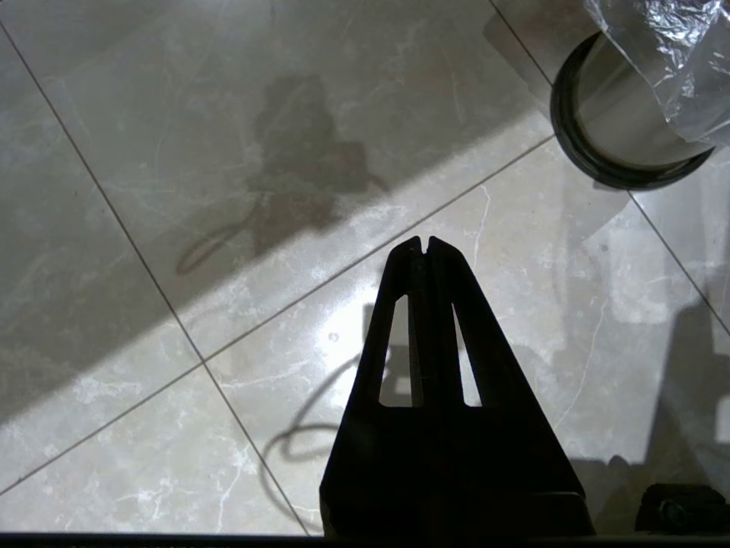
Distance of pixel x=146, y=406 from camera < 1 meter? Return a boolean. true
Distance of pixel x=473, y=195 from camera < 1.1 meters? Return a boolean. true
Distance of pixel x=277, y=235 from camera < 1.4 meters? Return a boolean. true
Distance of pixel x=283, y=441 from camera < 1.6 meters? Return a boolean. true
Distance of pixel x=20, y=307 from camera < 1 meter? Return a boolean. true
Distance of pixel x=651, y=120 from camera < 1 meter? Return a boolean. true
